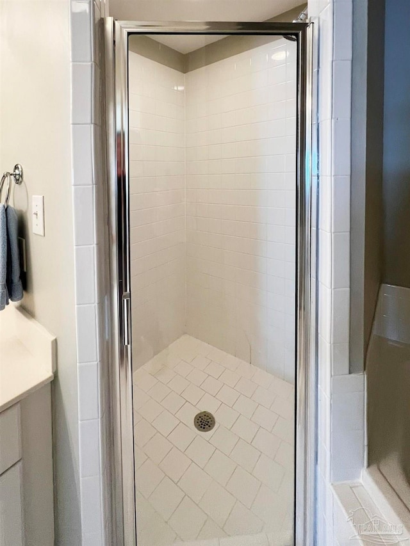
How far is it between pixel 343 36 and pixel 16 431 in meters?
1.34

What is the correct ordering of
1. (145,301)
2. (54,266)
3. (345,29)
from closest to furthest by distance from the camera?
(345,29) < (54,266) < (145,301)

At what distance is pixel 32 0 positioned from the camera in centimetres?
106

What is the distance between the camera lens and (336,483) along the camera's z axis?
987 millimetres

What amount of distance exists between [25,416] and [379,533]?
96cm

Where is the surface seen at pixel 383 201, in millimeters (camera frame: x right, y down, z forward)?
(467, -186, 933)

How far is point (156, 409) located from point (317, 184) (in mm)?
962

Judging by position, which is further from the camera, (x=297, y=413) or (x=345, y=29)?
(x=297, y=413)

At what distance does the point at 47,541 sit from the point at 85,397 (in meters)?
0.54

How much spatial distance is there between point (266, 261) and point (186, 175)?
0.49 meters

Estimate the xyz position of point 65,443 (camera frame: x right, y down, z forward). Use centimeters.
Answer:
(-42, 51, 107)

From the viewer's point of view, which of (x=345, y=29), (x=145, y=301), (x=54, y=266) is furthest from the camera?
(x=145, y=301)

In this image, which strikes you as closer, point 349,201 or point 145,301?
point 349,201

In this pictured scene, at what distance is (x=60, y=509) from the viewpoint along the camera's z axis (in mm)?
1118

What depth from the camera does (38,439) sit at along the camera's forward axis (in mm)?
1055

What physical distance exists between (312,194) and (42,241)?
2.73 ft

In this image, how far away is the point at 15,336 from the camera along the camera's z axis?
4.27 ft

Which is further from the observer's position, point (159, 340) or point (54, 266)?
point (159, 340)

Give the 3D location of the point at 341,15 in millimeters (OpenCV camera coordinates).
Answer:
(344, -650, 897)

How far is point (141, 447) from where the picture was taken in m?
1.23

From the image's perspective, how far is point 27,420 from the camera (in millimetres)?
1015

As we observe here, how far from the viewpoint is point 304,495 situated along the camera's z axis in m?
1.12

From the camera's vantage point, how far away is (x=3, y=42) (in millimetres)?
1247
